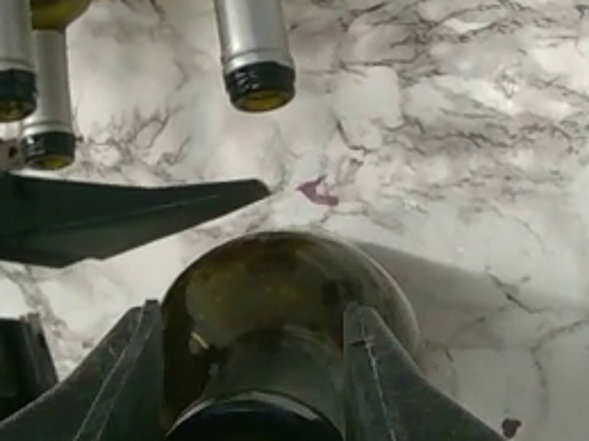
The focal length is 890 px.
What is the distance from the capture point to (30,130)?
45.2cm

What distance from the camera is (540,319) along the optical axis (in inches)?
14.12

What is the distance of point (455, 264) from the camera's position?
0.387 meters

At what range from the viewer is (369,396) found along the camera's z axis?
0.104 metres

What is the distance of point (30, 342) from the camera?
28.8 centimetres

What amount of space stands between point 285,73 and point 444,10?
9.2cm

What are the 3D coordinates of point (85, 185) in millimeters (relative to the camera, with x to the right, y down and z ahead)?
(-61, -10, 259)

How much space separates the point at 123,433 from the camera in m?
0.093

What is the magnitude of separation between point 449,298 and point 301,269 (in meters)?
0.191

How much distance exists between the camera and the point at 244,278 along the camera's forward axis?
0.674ft

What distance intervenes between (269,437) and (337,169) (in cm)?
31.7

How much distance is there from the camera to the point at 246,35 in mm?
353

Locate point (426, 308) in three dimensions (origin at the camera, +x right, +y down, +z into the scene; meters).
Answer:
(0.058, 0.039, 0.395)

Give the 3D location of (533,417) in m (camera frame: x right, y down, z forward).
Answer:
(0.096, 0.079, 0.358)

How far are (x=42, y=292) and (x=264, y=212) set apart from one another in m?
0.212

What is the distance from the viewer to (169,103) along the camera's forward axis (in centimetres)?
52.6

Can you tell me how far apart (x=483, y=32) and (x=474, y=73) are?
18mm
